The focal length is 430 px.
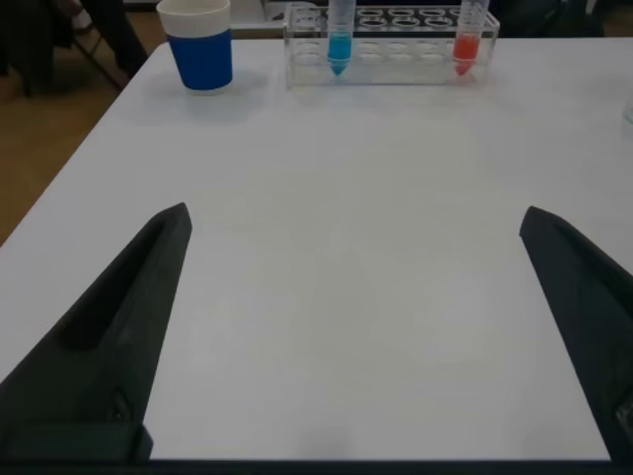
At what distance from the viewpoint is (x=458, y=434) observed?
217 mm

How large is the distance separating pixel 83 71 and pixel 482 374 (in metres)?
2.646

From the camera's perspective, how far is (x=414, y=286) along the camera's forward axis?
0.941ft

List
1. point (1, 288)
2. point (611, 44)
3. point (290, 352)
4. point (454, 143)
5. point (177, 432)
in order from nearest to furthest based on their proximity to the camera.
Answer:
point (177, 432)
point (290, 352)
point (1, 288)
point (454, 143)
point (611, 44)

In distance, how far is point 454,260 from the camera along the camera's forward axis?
30.4 centimetres

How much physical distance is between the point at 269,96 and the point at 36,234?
0.907 ft

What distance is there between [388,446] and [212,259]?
6.71 inches

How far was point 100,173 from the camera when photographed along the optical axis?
1.260ft

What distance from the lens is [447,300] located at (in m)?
0.278

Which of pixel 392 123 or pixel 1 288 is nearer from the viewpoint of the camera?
pixel 1 288

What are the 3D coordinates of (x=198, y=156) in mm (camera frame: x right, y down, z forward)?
(-111, -76, 402)

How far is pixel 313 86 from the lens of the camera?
50.5cm

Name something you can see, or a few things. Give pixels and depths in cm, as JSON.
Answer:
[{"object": "blue tube", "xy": [339, 32], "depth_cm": 46.9}]

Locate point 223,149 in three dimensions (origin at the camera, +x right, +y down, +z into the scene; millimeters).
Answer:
(-89, -84, 409)

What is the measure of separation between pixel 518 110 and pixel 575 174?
12.1 centimetres

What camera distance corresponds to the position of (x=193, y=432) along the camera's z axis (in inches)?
8.68

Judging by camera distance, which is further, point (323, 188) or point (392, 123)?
point (392, 123)

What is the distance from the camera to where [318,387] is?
23.7 centimetres
